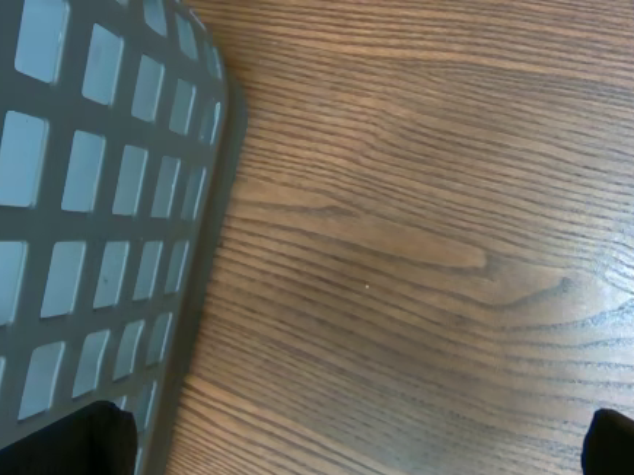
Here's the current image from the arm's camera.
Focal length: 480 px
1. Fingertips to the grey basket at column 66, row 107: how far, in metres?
0.124 metres
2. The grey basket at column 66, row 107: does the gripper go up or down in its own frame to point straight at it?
up
